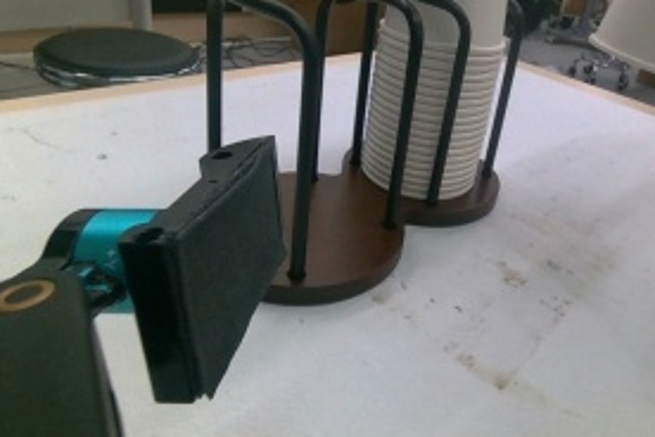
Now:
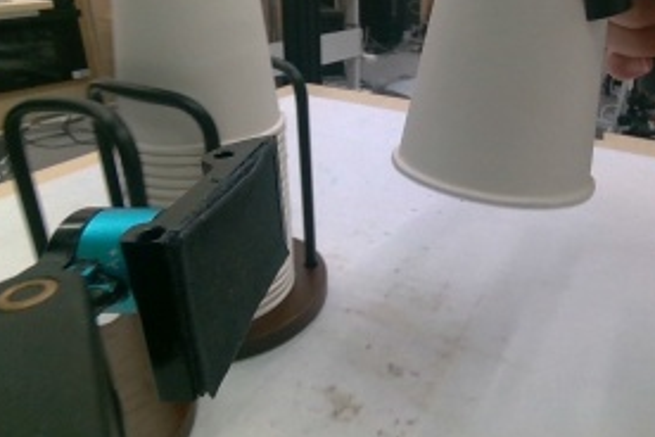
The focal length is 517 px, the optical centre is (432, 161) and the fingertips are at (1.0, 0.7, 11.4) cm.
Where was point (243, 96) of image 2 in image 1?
[487, 12]
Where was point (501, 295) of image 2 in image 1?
[643, 241]
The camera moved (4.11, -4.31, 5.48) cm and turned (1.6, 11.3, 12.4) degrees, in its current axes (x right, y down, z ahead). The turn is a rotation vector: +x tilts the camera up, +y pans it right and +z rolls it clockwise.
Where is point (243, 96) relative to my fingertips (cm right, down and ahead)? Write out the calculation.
In image 1: (487, 12)
Lens distortion: small
Corrected for the turn = (487, 12) rotated by (-1.6, -11.3, -12.4) degrees = (354, 30)
Disparity in x = 354 - 243 = 111 px
Pixels from centre = 354 - 432 = -78 px
Depth = (focal length * move right - pixels from centre * move ahead) / disparity = (517 * 4.11 - (-78) * 5.48) / 111 = (2124.87 - (-427.44)) / 111 = 2552.31 / 111 = 23.0 cm
Right of the camera = (x - centre x) * depth / focal length = (243 - 432) * 23.0 / 517 = -8.4 cm
Down from the camera = (y - centre y) * depth / focal length = (96 - 161) * 23.0 / 517 = -2.9 cm
From the fingertips = (right, down, depth) - fingertips = (-8.4, -2.9, 23.0) - (1.0, 0.7, 11.4) = (-9.4, -3.6, 11.6) cm
Would the fingertips close on that exact spot? no
